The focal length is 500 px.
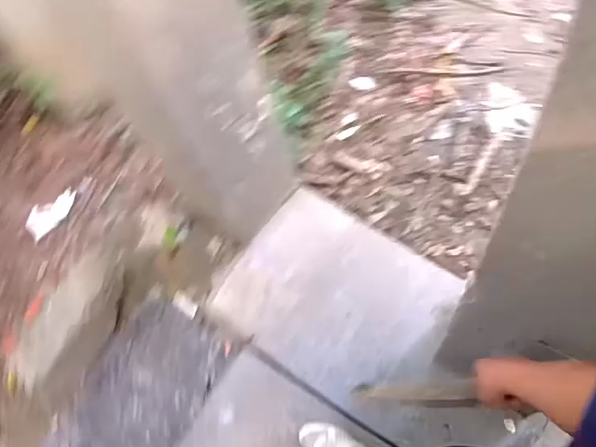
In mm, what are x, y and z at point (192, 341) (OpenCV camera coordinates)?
(-335, 365, 1518)

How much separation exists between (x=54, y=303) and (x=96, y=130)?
2.571 ft

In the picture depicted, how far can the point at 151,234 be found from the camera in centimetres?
169.2

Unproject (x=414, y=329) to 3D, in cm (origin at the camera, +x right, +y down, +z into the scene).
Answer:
(33.5, 30.8, 139.7)

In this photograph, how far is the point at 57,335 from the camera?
136.7 centimetres

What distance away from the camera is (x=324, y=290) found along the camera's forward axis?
148.8cm

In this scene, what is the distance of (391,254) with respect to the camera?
4.915ft

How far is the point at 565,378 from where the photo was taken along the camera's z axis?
524 mm

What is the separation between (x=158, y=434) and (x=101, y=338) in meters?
0.364

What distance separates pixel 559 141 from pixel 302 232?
48.76 inches

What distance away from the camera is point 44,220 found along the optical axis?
176.9 centimetres

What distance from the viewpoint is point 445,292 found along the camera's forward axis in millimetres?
1466

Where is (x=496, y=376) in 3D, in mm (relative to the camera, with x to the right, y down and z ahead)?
(250, 197, 581)

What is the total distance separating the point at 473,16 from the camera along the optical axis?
7.205ft

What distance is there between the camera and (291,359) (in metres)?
1.411
